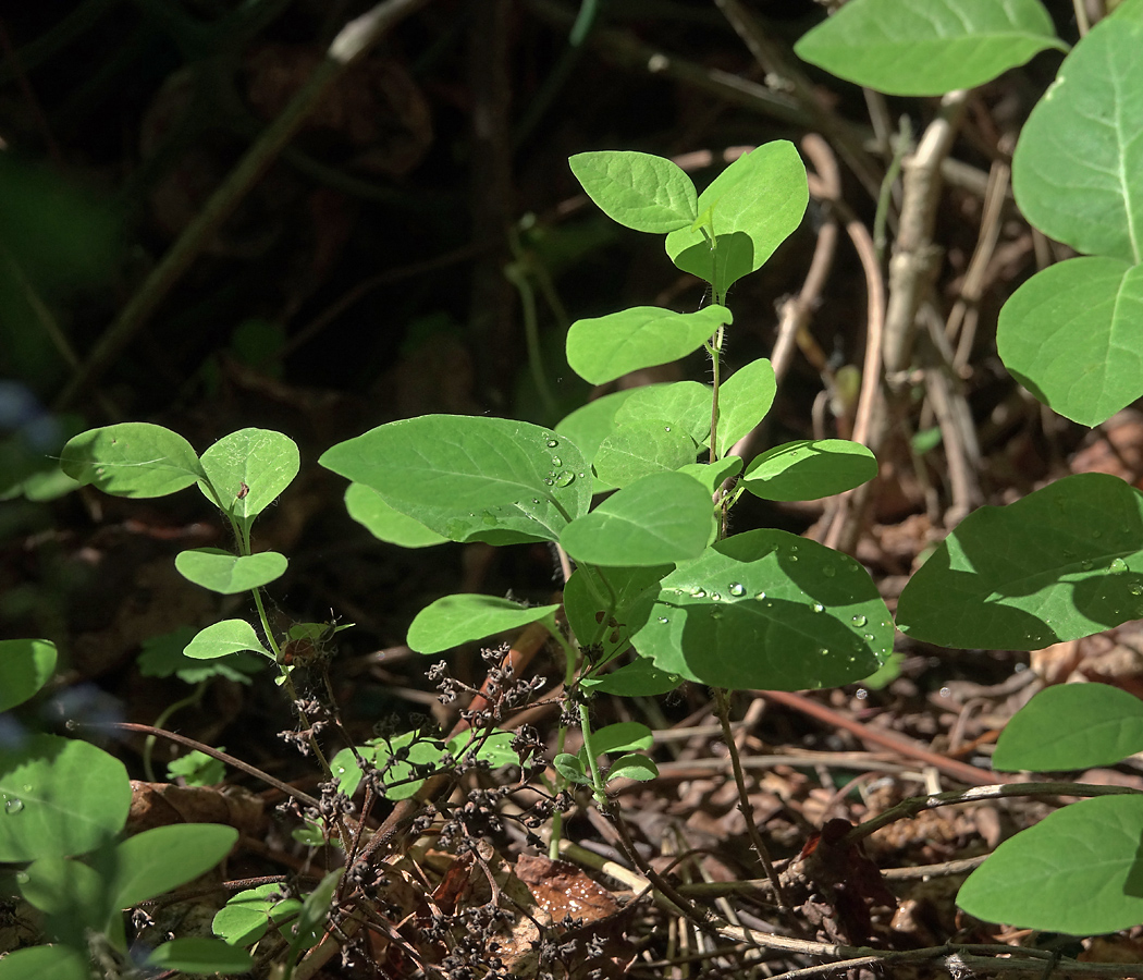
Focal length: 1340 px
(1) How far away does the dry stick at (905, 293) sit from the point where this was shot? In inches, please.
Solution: Roughly 14.0 inches from the viewpoint.
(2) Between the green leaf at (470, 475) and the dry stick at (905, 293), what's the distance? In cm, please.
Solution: Looks like 18.2 centimetres.
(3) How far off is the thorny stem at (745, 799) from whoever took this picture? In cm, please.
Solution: Approximately 24.2 centimetres.
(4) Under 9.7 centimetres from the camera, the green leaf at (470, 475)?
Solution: No.
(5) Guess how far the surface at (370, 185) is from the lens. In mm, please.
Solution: Around 414 millimetres.
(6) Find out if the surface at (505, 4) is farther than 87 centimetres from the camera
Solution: No.
